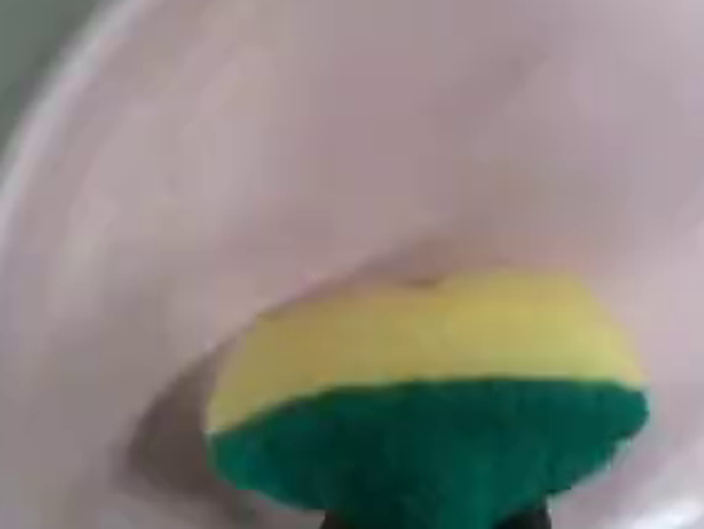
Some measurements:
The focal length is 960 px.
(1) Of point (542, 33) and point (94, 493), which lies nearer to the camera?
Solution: Point (542, 33).
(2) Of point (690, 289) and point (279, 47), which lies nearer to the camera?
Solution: Point (279, 47).
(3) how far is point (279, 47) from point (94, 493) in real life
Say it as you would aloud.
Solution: Eight centimetres.
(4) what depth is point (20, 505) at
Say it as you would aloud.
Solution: Fifteen centimetres.
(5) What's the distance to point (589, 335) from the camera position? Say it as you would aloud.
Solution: Fourteen centimetres.
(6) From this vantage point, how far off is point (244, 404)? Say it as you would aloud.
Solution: Fourteen centimetres.
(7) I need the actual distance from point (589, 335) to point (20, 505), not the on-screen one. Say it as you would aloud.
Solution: Nine centimetres.
